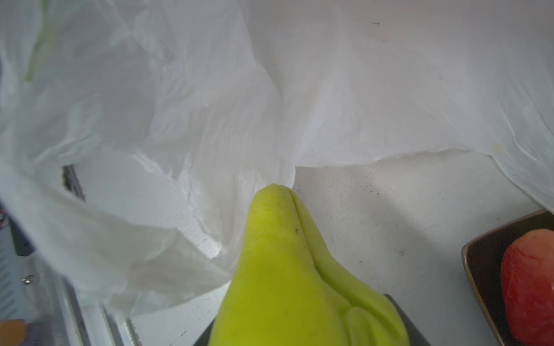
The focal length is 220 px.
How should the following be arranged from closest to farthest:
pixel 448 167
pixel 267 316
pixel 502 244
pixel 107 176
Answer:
pixel 267 316 → pixel 502 244 → pixel 448 167 → pixel 107 176

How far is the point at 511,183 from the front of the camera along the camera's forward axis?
184 mm

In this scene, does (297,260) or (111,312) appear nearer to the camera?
(297,260)

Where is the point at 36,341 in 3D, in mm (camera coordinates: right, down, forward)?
(-245, 161, 231)

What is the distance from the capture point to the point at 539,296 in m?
0.120

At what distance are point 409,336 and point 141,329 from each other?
9.74 inches

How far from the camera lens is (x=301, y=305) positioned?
0.202 feet

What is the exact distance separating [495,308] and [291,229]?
178mm

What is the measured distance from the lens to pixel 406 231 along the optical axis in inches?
7.45

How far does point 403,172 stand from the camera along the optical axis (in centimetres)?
20.7

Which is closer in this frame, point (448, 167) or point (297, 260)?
point (297, 260)

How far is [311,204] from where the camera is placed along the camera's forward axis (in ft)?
0.704

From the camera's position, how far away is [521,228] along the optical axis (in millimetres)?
167

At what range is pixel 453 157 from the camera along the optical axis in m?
0.202

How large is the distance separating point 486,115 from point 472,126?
0.019 m

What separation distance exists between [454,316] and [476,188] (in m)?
0.108

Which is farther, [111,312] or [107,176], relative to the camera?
[107,176]

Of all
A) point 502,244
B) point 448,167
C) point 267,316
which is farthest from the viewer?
point 448,167

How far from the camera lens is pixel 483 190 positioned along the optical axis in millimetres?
187

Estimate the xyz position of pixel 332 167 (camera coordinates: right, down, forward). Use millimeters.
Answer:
(59, -5, 223)

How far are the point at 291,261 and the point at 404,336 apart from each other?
0.131 feet

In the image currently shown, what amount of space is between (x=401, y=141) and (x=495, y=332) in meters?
0.160

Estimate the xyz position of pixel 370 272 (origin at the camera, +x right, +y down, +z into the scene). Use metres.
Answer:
(0.083, 0.083, 0.183)
